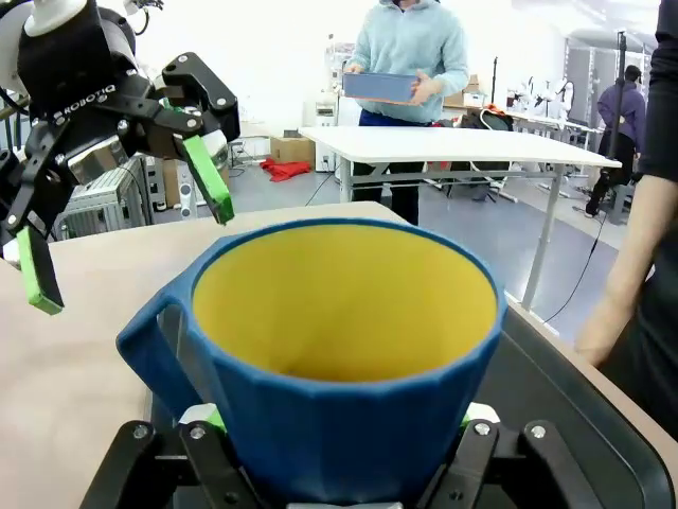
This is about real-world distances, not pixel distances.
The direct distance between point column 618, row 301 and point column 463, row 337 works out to 360 millimetres.
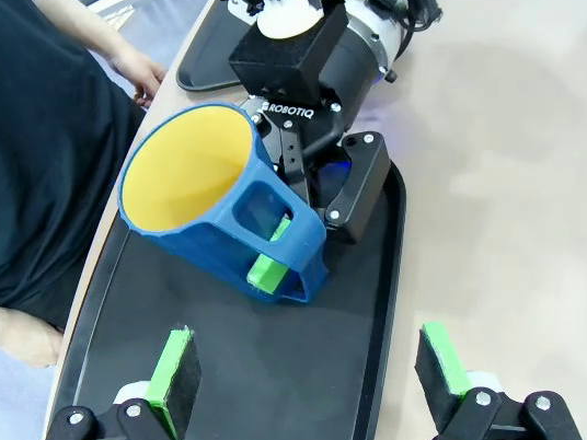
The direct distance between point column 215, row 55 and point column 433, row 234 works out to 357 millimetres.
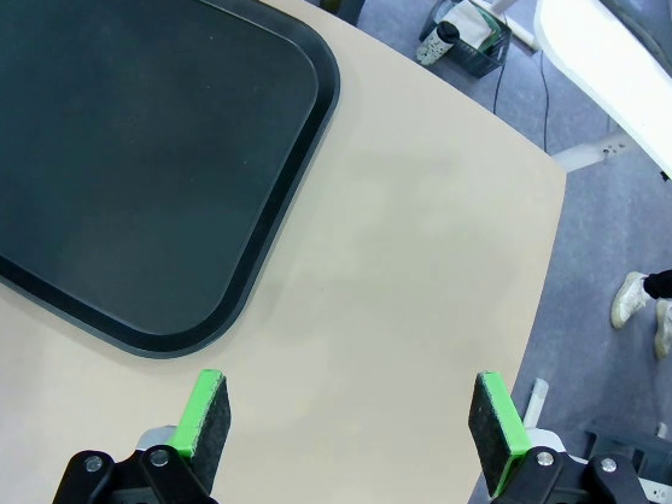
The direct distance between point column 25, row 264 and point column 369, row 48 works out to 312 millimetres.
